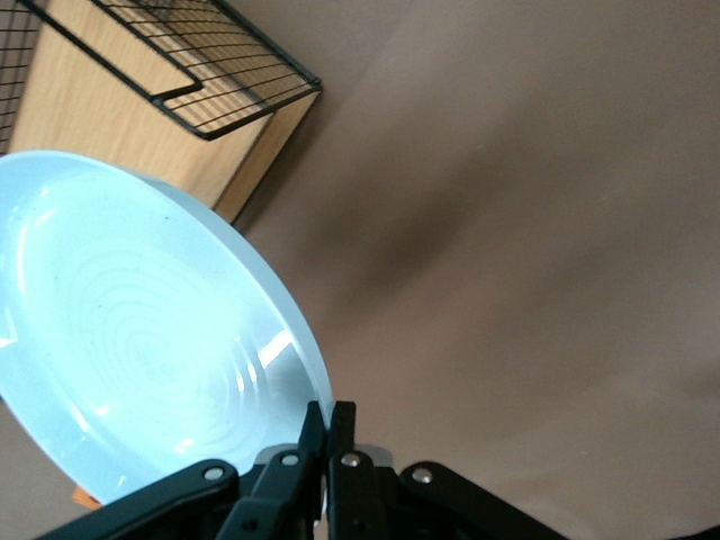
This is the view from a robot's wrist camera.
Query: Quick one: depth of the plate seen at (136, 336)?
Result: 0.192 meters
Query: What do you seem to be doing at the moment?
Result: Picking up or moving a dish
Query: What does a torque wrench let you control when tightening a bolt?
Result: How much twisting force is applied
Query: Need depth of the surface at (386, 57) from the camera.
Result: 0.415 meters
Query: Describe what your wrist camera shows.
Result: A shiny, pale blue round dish fills much of the left side, with black gripper fingers at its edge near the bottom. Above it are a light wooden object and a black wire rack. The rest of the view is a plain brownish surface with soft shadows.
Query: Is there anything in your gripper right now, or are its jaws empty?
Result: It's holding something by the rim
